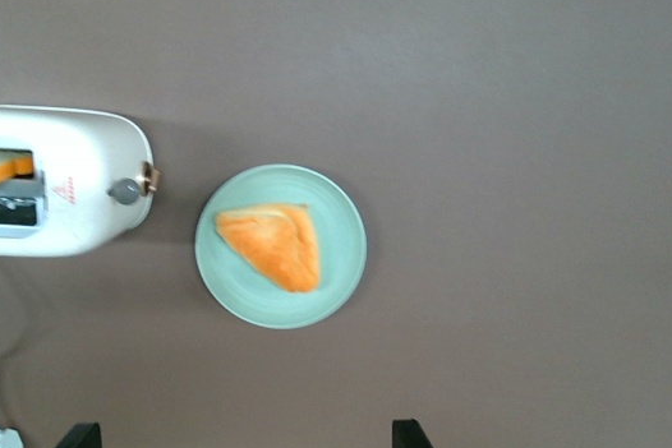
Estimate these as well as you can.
- sideways offset of the cream-white toaster from fingertips: Left: 23.1 cm.
- Cam view up-or-down from the gripper axis for the cream-white toaster: Up.
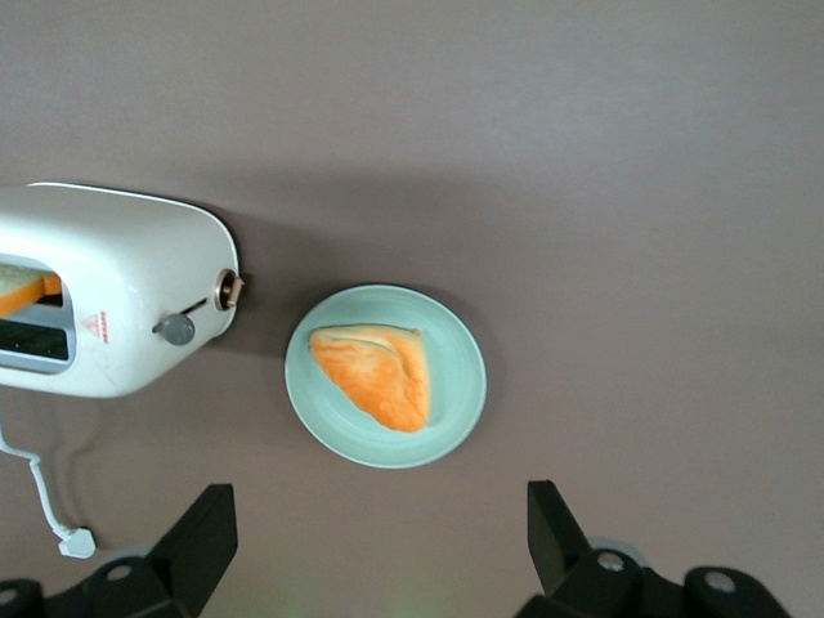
- sideways offset of the grey button @ column 175, row 330 from fingertips: Left: 16.5 cm.
- Cam view up-or-down from the gripper axis for the grey button @ column 175, row 330: Up.
